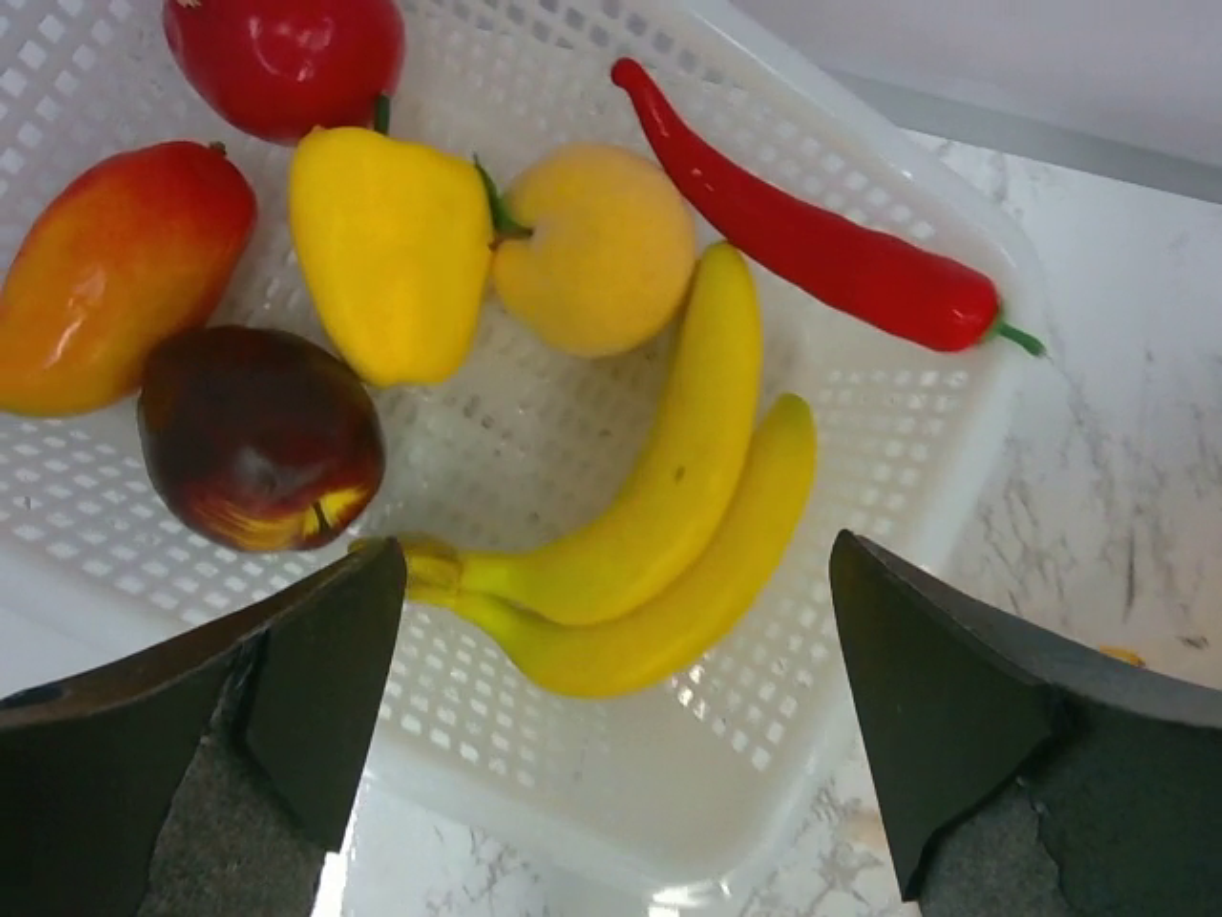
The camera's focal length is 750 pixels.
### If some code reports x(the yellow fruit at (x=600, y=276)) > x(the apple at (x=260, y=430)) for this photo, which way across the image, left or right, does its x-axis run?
right

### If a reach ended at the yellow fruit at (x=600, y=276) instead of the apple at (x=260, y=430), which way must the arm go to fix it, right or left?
left

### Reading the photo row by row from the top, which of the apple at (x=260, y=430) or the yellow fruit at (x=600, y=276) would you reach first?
the yellow fruit

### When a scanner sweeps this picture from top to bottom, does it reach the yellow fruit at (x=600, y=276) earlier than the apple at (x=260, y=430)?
yes

